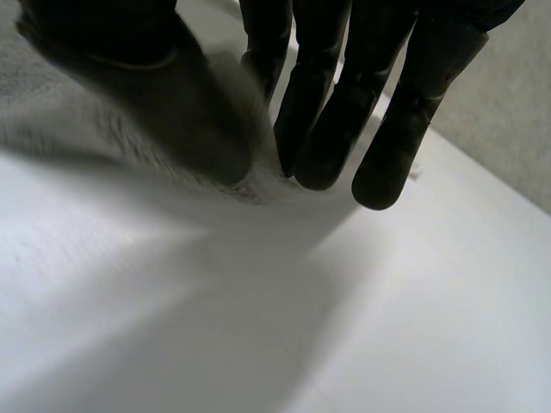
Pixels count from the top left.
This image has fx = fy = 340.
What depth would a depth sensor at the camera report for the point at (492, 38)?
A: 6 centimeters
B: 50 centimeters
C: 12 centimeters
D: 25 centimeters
B

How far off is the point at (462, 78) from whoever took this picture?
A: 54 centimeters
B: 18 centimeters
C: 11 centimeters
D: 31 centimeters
A

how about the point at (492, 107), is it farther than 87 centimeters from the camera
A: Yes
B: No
B

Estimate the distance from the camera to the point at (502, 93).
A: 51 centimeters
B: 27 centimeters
A

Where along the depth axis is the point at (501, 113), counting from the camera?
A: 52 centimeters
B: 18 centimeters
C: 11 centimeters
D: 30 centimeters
A

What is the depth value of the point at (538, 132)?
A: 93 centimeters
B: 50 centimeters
B

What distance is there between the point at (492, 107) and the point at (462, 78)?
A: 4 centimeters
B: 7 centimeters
B

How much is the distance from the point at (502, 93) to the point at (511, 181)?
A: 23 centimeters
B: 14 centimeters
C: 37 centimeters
B

